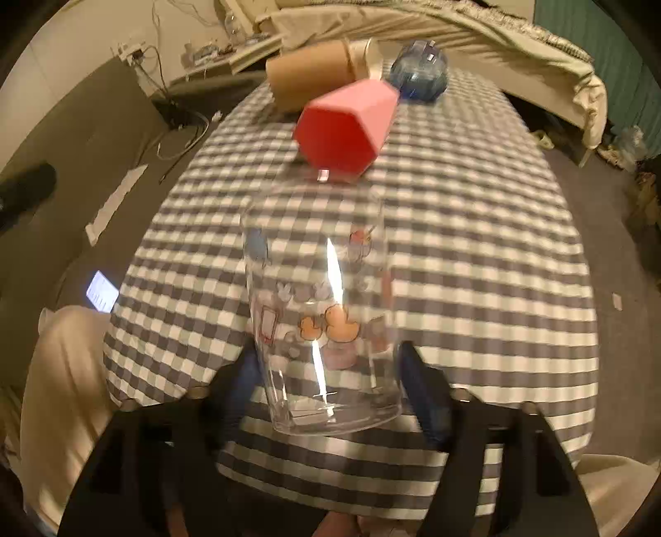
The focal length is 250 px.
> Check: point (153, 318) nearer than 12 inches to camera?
Yes
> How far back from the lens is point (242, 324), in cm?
Looks like 14.7 centimetres.
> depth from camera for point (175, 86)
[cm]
62.1 centimetres or so.
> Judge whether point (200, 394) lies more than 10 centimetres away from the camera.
No
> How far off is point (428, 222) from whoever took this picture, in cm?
16.4 centimetres from the camera.
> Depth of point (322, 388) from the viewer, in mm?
Roughly 91 millimetres.
